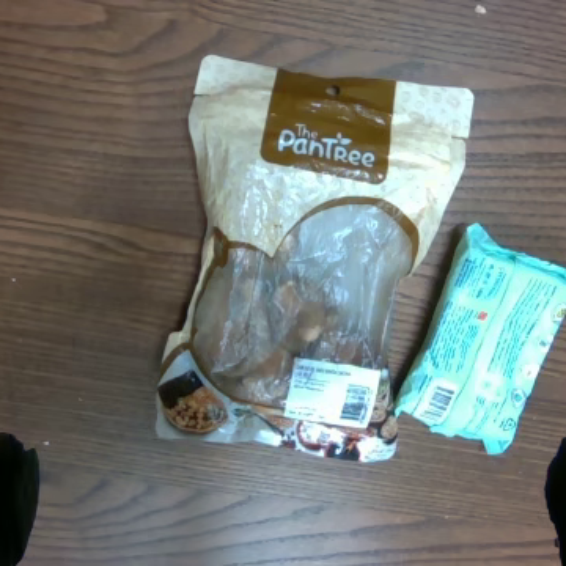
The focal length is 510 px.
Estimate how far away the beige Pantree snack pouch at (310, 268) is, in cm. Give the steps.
Real size ≈ 21.6 cm
Edges: (287, 445), (335, 79)
Size in pixels = √((335 - 287)² + (445 - 79)²) = 369 px
Depth = focal length · real size / size in pixels = 510 · 21.6 / 369 = 29.9 cm
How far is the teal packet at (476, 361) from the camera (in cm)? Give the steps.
Real size ≈ 11.8 cm
Edges: (445, 435), (524, 253)
Size in pixels = √((524 - 445)² + (435 - 253)²) = 198 px
Depth = focal length · real size / size in pixels = 510 · 11.8 / 198 = 30.4 cm
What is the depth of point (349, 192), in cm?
28.1
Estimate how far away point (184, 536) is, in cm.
33.6
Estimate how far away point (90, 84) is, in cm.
30.0
